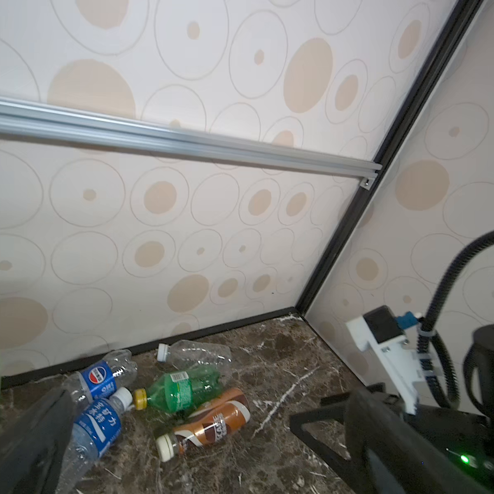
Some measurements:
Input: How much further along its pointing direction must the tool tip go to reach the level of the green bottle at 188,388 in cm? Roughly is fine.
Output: 27 centimetres
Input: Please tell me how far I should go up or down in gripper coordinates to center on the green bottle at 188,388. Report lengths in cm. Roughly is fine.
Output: 34 centimetres down
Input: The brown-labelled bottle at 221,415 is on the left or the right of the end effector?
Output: right
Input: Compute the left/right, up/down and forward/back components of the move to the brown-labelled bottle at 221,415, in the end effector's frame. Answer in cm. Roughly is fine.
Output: 3 centimetres right, then 36 centimetres down, then 24 centimetres forward
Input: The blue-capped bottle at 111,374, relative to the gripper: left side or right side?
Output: left
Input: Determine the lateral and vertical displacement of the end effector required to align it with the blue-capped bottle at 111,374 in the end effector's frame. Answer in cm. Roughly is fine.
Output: 16 centimetres left, then 31 centimetres down
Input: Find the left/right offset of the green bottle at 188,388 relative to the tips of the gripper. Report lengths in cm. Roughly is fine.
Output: 3 centimetres left
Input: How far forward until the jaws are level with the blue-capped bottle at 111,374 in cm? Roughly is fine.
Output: 28 centimetres
